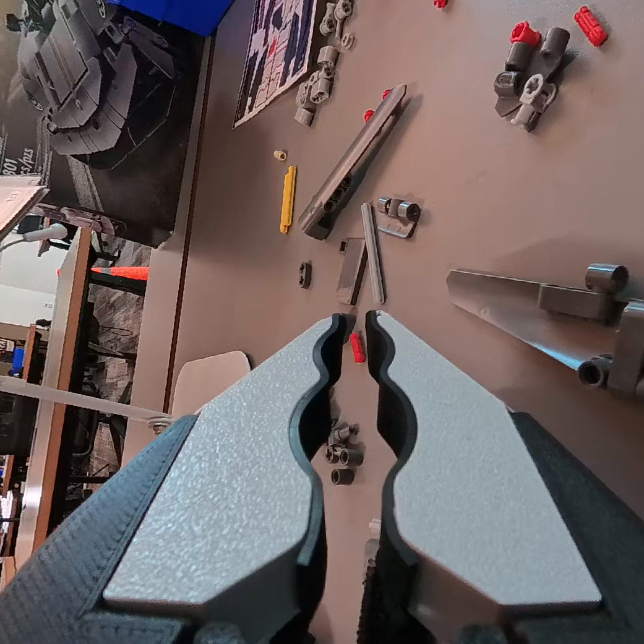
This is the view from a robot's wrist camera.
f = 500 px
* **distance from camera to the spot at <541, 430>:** 9 cm
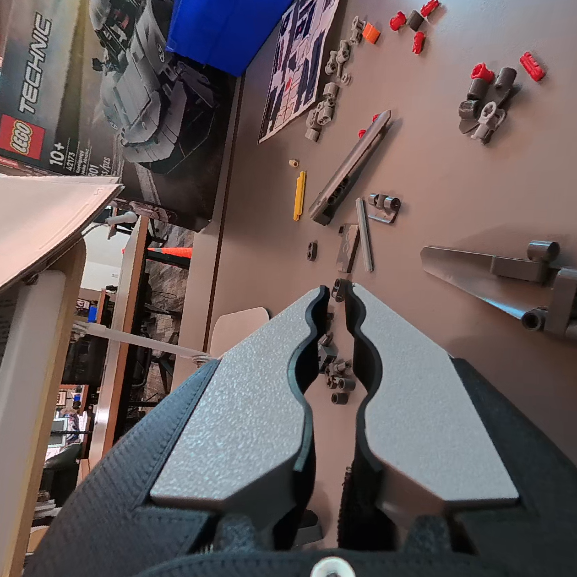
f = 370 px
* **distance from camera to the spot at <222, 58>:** 58 cm
